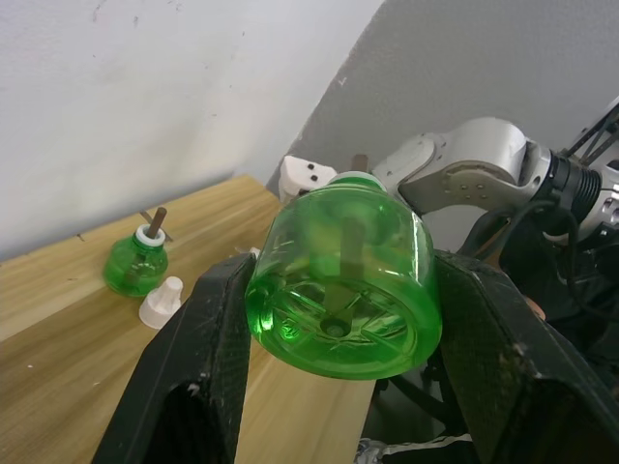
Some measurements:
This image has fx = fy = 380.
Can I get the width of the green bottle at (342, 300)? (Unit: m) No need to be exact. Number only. 0.04
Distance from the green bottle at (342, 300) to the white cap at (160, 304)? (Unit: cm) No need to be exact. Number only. 24
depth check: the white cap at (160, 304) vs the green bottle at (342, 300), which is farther white cap
